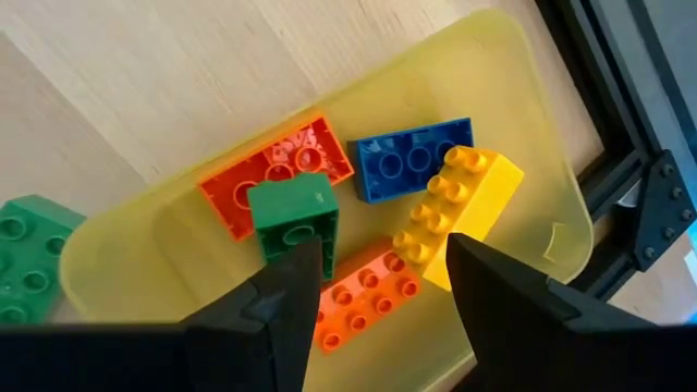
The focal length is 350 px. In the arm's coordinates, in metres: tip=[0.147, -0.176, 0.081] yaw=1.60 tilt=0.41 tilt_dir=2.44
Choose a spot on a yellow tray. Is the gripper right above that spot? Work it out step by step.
Yellow tray: pixel (523, 109)
Going straight down, the gripper lands at: (346, 234)
Gap right in the image ≈ 0.083 m
Gap up in the image ≈ 0.056 m
Image right, in the arm's axes = (cos(yaw), sin(yaw)) = (cos(1.60), sin(1.60)) = (-0.029, 1.000)
Image up, in the arm's axes = (-sin(yaw), cos(yaw)) = (-1.000, -0.029)
Move = gap right · image right + gap up · image up = 0.083 · (-0.029, 1.000) + 0.056 · (-1.000, -0.029) = (-0.058, 0.081) m
Target = tip + move = (0.147, -0.176) + (-0.058, 0.081) = (0.089, -0.095) m
Distance to move = √((-0.058)² + 0.081²) = 0.100 m
Lined up (within 0.02 m)? 0.100 ≥ 0.02, so no
